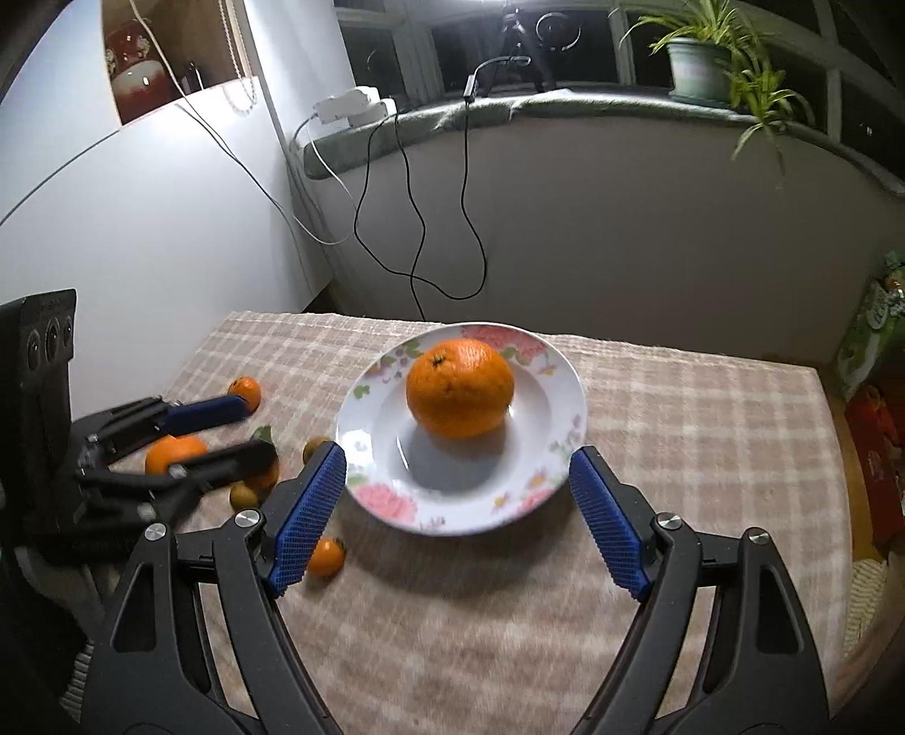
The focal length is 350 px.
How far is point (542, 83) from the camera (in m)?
0.45
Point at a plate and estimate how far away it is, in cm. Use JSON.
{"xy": [425, 483], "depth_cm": 23.0}
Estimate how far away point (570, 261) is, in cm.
55.9
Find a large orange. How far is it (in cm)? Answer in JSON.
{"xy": [460, 386], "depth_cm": 21.8}
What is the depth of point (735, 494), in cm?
17.0
